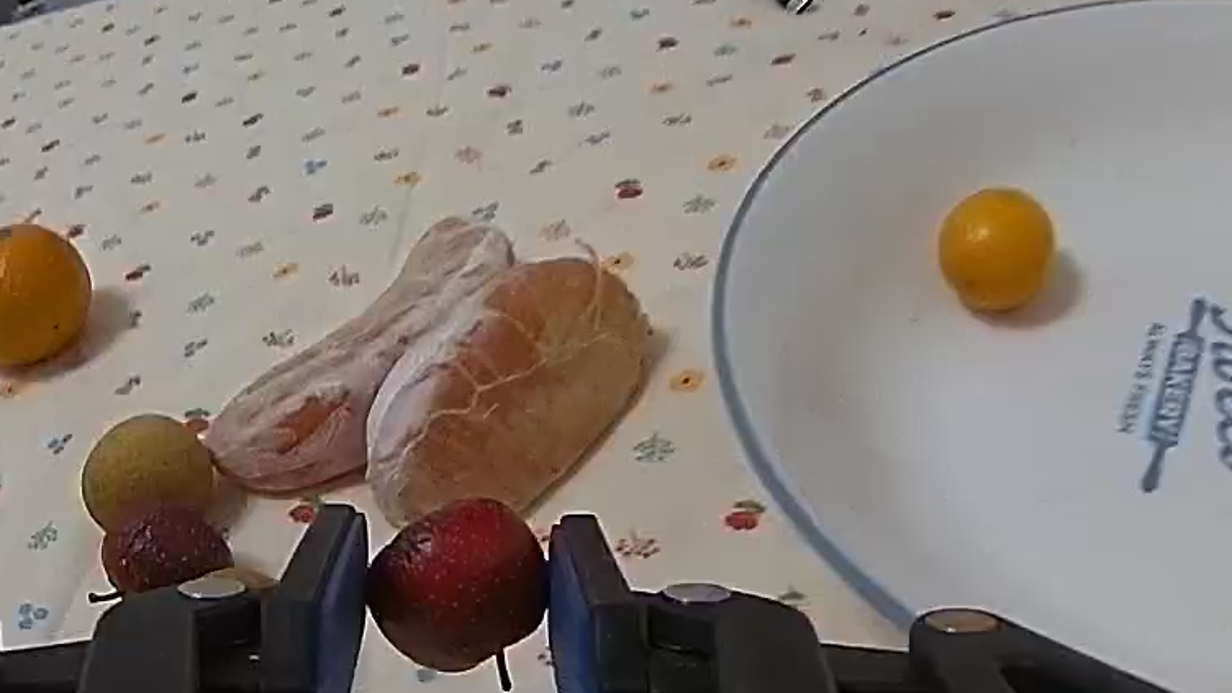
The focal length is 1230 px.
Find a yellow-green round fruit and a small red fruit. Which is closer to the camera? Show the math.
Yellow-green round fruit: pixel (146, 467), depth: about 24.1 cm
Small red fruit: pixel (457, 582), depth: about 12.4 cm
Compare the depths: 12.4 < 24.1
Closer to the camera: small red fruit
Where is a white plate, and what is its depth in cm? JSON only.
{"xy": [777, 312], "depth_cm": 21.3}
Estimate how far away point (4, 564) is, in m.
0.252
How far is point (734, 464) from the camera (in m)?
0.228
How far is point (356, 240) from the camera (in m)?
0.330
